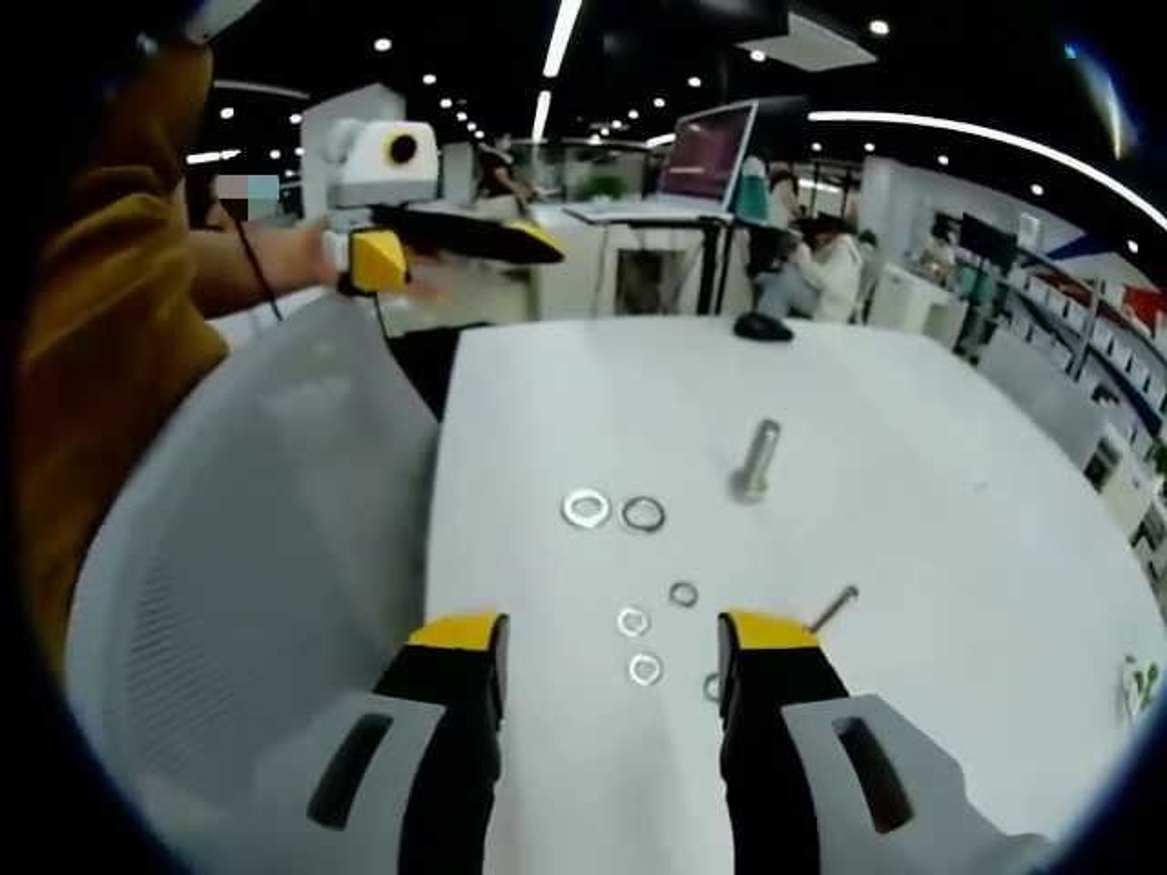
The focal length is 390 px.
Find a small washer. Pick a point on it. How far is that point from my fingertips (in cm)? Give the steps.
Where the fingertips would meet: pixel (610, 622), depth ~ 12.5 cm
Small washer: pixel (586, 496), depth ~ 28.6 cm
Forward = object depth - fingertip depth = 28.6 - 12.5 = 16.1 cm
Right of the fingertips ~ -1.4 cm
Down from the fingertips ~ -2.4 cm
Straight-line distance = sqrt(forward**2 + right**2 + down**2) = sqrt(16.1**2 + (-1.4)**2 + (-2.4)**2) = 16.3 cm
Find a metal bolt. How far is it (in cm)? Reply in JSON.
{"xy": [748, 483], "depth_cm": 28.1}
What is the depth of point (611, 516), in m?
0.272
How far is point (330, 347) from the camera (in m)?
0.243
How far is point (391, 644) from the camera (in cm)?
18.6
